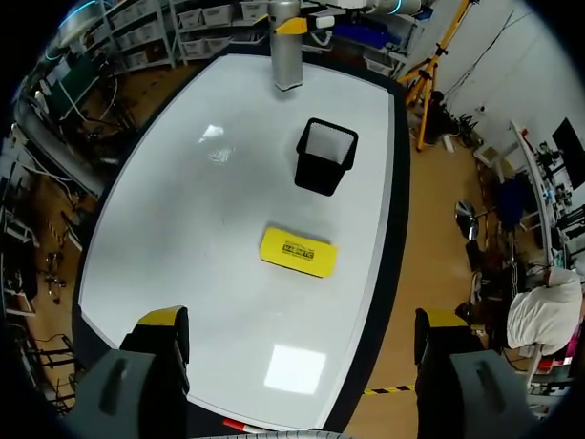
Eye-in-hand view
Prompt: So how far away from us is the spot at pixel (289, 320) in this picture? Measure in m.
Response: The spot at pixel (289, 320) sits about 0.280m away.

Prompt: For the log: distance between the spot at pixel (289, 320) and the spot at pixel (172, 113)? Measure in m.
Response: About 0.541m.

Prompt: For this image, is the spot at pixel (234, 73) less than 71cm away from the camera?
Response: yep

